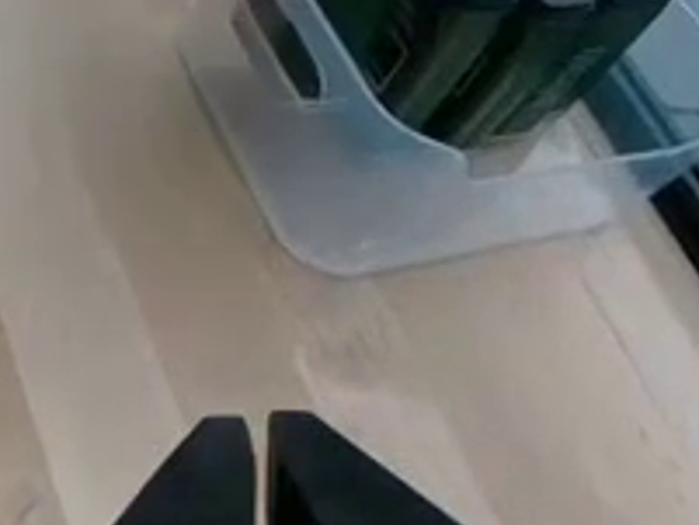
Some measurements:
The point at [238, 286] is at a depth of 386 millimeters.
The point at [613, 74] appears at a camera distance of 525 millimeters.
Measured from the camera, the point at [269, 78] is 395 millimeters away.
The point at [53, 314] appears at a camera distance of 345 millimeters.
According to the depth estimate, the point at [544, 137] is 507 millimeters from the camera.
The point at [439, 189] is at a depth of 387 millimeters.
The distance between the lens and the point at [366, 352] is 396 millimeters.
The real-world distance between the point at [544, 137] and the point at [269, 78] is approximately 157 millimeters.
